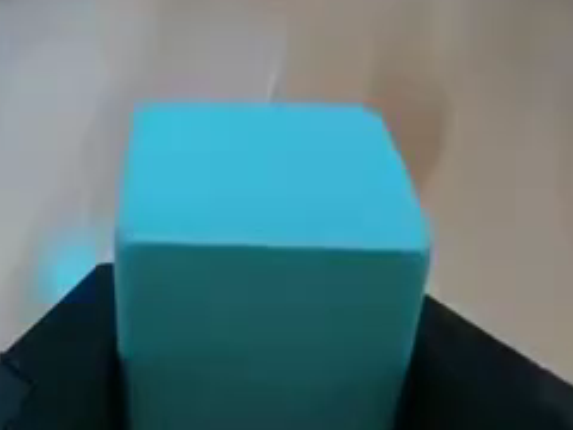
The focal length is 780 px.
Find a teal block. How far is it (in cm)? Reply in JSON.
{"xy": [270, 240], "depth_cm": 7.2}
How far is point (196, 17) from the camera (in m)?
0.479
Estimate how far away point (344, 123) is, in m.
0.091
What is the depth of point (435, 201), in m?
0.416
